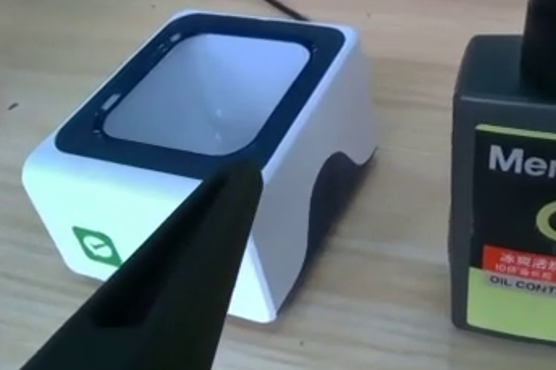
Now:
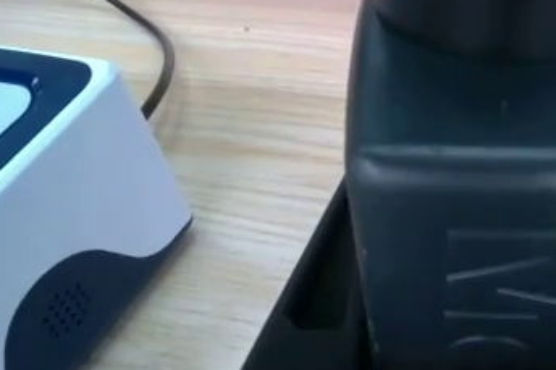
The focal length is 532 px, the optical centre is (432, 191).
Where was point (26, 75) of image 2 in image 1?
[301, 38]
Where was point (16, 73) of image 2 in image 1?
[295, 36]
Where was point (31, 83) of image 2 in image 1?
[308, 43]
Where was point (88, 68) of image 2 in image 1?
[341, 33]
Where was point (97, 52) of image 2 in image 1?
hidden
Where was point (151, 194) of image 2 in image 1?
[363, 122]
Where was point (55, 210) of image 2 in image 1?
[332, 121]
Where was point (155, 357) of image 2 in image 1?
[373, 231]
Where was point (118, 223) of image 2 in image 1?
[351, 138]
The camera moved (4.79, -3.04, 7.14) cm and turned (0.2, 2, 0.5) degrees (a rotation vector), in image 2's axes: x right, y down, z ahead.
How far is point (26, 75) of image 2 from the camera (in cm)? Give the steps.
Match in image 1: (301, 38)
Lens distortion: small
Corrected for the turn = (301, 38) rotated by (-0.2, -2, -0.5) degrees = (280, 40)
Disparity in x = 280 − 26 = 254 px
Pixels from centre = 280 − 432 = -152 px
Depth = (focal length × move right − pixels from centre × move ahead) ÷ disparity = (532 × 4.79 − (-152) × 7.14) ÷ 254 = (2548.28 − (-1085.28)) ÷ 254 = 3633.56 ÷ 254 = 14.3 cm
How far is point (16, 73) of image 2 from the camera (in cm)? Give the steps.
Match in image 1: (295, 36)
Lens distortion: small
Corrected for the turn = (295, 36) rotated by (-0.2, -2, -0.5) degrees = (274, 38)
Disparity in x = 274 − 16 = 258 px
Pixels from centre = 274 − 432 = -158 px
Depth = (focal length × move right − pixels from centre × move ahead) ÷ disparity = (532 × 4.79 − (-158) × 7.14) ÷ 258 = (2548.28 − (-1128.12)) ÷ 258 = 3676.4 ÷ 258 = 14.2 cm
